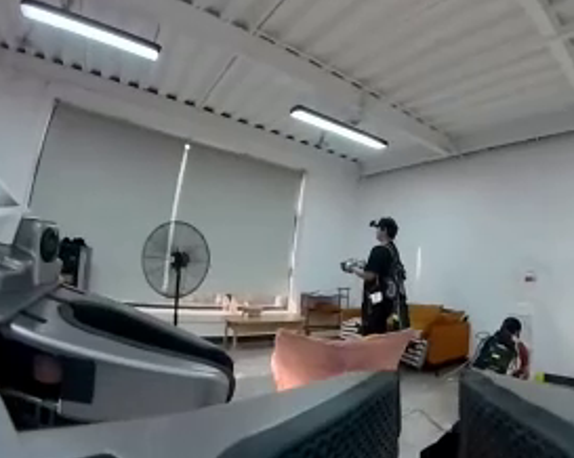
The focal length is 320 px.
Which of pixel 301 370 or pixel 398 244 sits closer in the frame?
pixel 301 370

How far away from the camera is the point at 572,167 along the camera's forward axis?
229.7 centimetres

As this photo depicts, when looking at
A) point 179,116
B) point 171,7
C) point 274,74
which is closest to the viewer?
point 171,7

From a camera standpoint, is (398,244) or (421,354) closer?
(421,354)

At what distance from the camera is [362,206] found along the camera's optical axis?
532.8cm

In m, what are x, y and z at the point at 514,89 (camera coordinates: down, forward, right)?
(-1.346, 2.272, 1.980)

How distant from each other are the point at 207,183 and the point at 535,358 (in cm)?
469.3

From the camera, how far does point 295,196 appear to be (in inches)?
208.24

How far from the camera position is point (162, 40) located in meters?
2.94

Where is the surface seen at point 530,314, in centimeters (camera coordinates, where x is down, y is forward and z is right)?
(86.5, 235.2, 220.8)

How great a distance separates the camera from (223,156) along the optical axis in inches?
192.76

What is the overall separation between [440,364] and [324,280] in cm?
254.9

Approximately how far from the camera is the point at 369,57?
8.275ft

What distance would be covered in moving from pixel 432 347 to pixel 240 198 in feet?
11.07

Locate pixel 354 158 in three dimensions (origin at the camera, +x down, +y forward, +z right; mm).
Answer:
(-1215, 5402, 1099)

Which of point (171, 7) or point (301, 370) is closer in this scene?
point (301, 370)

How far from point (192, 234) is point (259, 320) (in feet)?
4.67

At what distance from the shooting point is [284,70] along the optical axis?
2.71 m

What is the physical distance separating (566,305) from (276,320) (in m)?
3.62

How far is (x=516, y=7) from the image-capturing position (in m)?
1.43

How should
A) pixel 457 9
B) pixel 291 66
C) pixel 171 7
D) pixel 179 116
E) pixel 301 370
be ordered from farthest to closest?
1. pixel 179 116
2. pixel 291 66
3. pixel 171 7
4. pixel 457 9
5. pixel 301 370

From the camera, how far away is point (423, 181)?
165.09 inches

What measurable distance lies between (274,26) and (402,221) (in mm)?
3113
